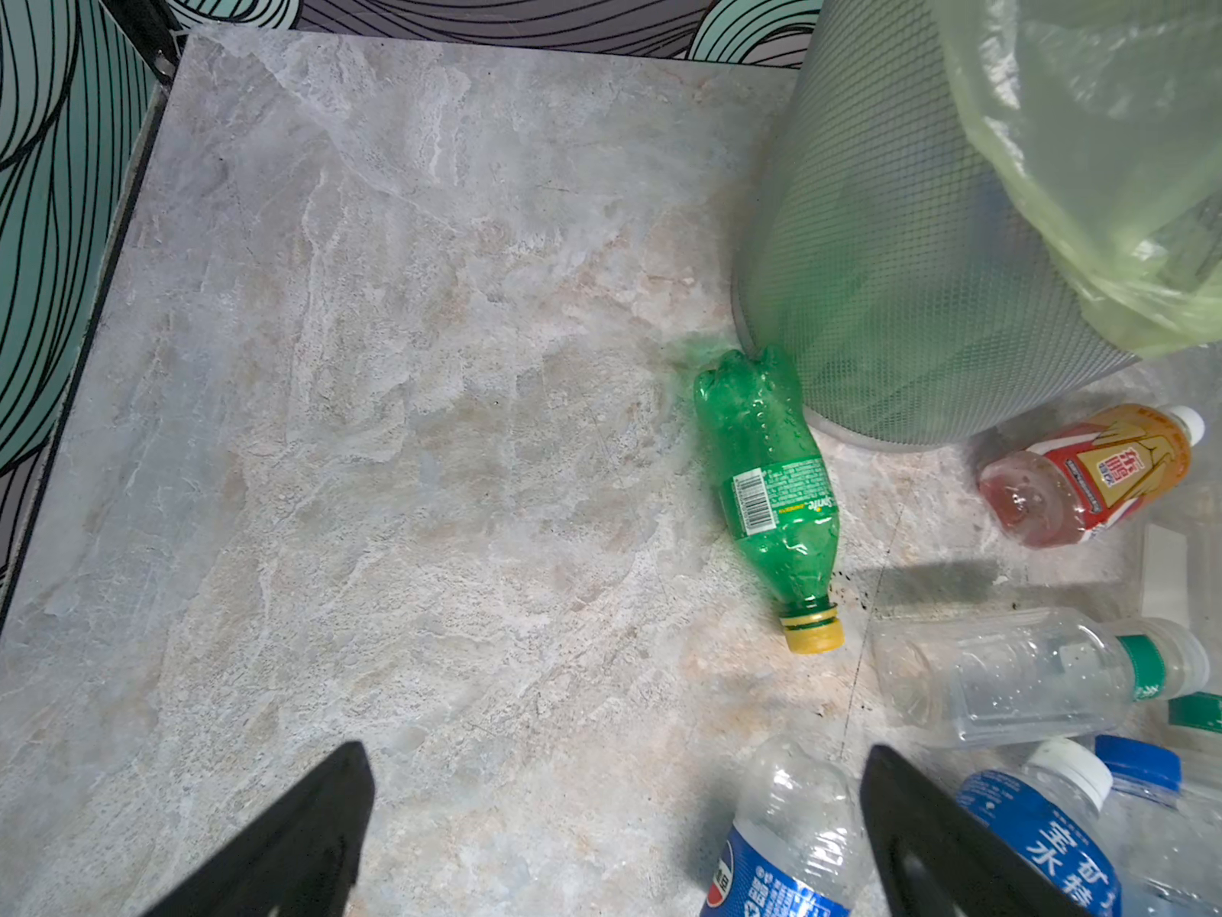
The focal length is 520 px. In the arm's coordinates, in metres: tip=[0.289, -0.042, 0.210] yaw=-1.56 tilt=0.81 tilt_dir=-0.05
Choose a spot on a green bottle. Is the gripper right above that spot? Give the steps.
Green bottle: at (766, 463)
Where the gripper would land: (585, 702)
Offset right in the image ≈ 0.094 m
Offset up in the image ≈ 0.114 m
Image right, in the arm's axes = (cos(yaw), sin(yaw)) = (cos(-1.56), sin(-1.56)) = (0.011, -1.000)
Image up, in the arm's axes = (-sin(yaw), cos(yaw)) = (1.000, 0.011)
Move = offset right × image right + offset up × image up = 0.094 × (0.011, -1.000) + 0.114 × (1.000, 0.011) = (0.115, -0.093) m
New position = tip + move = (0.289, -0.042) + (0.115, -0.093) = (0.404, -0.135) m
Distance to move = √(0.115² + (-0.093)²) = 0.148 m
Lined up (within 0.02 m)? 0.148 ≥ 0.02, so no
